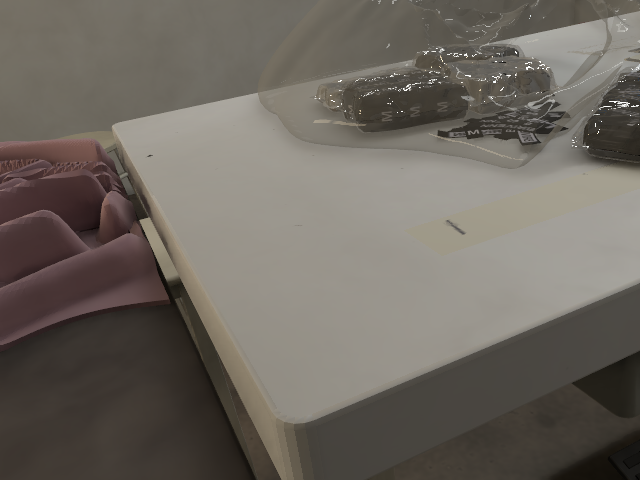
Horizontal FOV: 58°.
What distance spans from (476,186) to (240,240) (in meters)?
0.147

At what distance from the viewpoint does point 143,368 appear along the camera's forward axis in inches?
12.06

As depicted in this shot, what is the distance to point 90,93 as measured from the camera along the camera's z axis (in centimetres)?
243.3

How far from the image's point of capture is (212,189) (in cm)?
40.7

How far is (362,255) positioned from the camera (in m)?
0.294

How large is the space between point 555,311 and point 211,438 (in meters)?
0.155

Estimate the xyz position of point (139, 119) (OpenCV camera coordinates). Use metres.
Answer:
(-0.196, -0.131, 0.631)

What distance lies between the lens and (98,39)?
237.3 centimetres

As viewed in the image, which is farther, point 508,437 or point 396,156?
point 508,437

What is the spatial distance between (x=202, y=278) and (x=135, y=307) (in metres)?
0.092

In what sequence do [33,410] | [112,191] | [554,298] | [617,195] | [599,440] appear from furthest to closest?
1. [599,440]
2. [112,191]
3. [617,195]
4. [33,410]
5. [554,298]

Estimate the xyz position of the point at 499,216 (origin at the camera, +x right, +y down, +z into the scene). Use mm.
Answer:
(97, -13, 315)

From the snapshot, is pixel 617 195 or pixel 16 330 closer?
pixel 617 195

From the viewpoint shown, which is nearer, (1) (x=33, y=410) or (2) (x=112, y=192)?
(1) (x=33, y=410)

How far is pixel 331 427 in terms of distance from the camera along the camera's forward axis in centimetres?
20.0

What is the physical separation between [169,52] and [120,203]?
2248 millimetres

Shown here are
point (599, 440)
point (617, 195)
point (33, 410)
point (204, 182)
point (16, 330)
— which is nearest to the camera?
point (33, 410)

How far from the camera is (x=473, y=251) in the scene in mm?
284

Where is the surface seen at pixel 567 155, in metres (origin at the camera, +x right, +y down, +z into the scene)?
(0.163, -0.056, 0.383)

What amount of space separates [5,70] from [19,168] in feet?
6.796

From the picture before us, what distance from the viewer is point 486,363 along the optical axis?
22.1 cm

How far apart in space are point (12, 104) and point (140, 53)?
54.9cm

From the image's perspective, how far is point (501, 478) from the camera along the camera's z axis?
1.053 m
